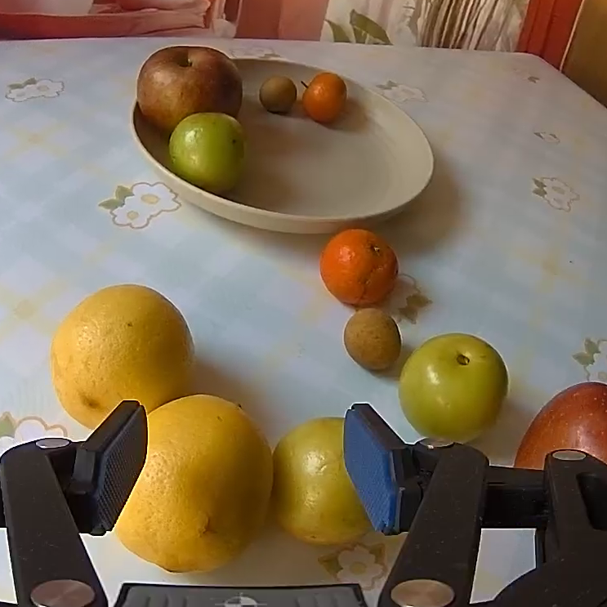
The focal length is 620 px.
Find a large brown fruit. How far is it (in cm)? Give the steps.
Location: (183, 81)
Edge pixels: (137, 100), (237, 71)
Size in the image = sqrt((237 - 137)^2 + (100 - 71)^2) = 104 px
True size: about 6.4 cm
Distance from the camera = focal length * true size / size in the image = 620 * 6.4 / 104 = 38.2 cm
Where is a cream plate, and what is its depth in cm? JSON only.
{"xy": [310, 176], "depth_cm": 38.3}
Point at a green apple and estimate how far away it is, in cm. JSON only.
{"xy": [456, 376], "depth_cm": 23.6}
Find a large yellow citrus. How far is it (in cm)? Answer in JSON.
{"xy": [197, 505], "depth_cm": 17.2}
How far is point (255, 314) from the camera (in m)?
0.299
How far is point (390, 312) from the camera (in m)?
0.312
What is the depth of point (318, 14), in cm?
68.7
